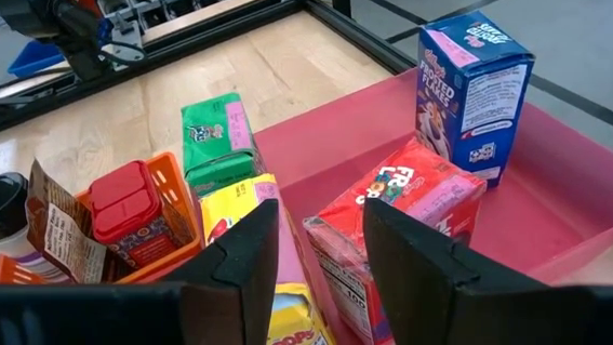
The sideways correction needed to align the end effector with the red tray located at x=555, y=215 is 0.185 m right.
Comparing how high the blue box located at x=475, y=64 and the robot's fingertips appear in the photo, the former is higher.
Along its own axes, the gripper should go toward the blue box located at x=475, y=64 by 0.100 m right and 0.032 m up.
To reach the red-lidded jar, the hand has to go left.
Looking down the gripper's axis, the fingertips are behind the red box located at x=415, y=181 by 0.045 m.
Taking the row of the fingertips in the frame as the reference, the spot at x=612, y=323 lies below it.
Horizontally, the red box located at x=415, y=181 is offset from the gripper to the right.
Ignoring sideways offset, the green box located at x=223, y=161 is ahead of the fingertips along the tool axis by 0.087 m.
